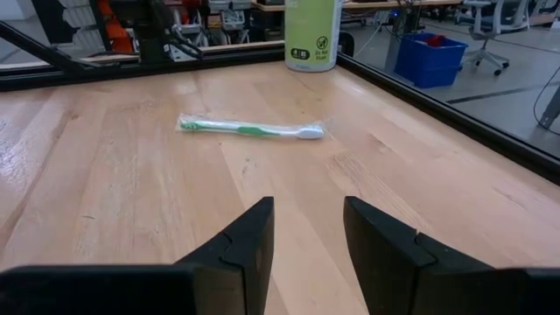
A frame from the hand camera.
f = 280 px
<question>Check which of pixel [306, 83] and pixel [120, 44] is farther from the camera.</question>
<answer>pixel [120, 44]</answer>
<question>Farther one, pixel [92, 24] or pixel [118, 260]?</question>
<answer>pixel [92, 24]</answer>
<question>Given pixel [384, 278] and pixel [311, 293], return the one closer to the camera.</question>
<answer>pixel [384, 278]</answer>
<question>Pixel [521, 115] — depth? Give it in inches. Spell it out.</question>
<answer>eighty-six inches</answer>
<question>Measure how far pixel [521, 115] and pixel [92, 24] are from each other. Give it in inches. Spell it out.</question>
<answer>one hundred thirty-one inches</answer>
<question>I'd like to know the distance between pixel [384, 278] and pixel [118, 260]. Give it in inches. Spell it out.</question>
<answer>eight inches</answer>
